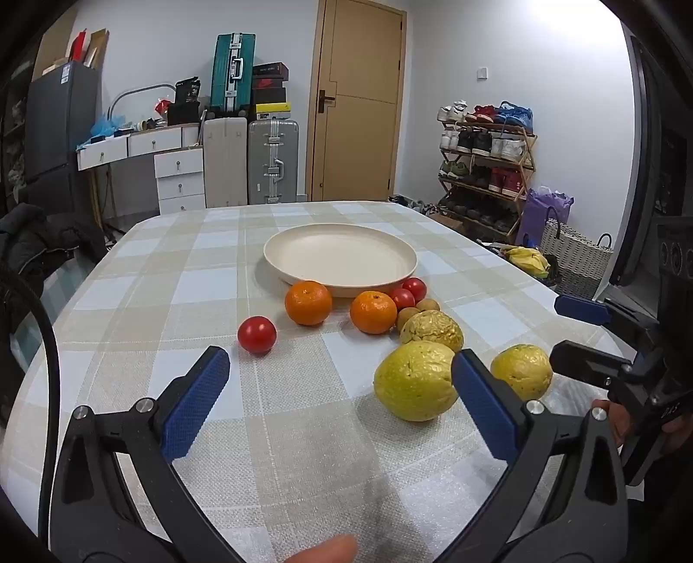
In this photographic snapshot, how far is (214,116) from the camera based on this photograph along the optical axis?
1.575 m

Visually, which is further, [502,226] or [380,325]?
[502,226]

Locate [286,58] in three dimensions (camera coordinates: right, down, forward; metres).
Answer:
(-0.482, -1.956, 1.826)

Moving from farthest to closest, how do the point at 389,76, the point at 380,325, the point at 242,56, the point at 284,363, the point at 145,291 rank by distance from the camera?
the point at 389,76 > the point at 242,56 > the point at 145,291 > the point at 380,325 > the point at 284,363

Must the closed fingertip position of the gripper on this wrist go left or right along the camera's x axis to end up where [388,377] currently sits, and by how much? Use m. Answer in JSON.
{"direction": "right", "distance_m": 0.032}

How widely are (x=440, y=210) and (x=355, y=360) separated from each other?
2.079m

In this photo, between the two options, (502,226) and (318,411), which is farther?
(502,226)

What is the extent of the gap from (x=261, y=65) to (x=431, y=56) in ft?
5.669

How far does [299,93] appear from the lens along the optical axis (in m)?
2.052

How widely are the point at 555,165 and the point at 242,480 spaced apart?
2042mm

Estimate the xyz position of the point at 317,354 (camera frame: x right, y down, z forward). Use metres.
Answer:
(-0.020, 0.075, 0.231)

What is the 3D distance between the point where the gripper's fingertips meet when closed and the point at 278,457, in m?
0.095

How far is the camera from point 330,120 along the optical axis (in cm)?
229.4

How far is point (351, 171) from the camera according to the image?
103.81 inches

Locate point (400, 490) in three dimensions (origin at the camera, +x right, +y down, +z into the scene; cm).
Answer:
(3.8, 13.6, 12.0)

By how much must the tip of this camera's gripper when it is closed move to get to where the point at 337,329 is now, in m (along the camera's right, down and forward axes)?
(-0.002, 0.024, 0.135)

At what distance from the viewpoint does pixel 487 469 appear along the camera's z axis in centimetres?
12.6

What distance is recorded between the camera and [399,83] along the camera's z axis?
2292 mm

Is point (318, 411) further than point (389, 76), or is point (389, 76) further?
point (389, 76)

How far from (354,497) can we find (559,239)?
1268mm

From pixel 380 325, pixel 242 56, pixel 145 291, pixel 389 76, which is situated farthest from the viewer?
pixel 389 76

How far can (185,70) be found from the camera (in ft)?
4.855

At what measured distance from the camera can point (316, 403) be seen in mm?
183

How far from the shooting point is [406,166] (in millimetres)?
2726

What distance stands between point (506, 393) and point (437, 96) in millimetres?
2803

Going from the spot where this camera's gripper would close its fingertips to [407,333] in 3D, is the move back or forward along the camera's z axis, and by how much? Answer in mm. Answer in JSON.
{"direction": "forward", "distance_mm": 83}

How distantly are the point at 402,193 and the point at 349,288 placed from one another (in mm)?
2843
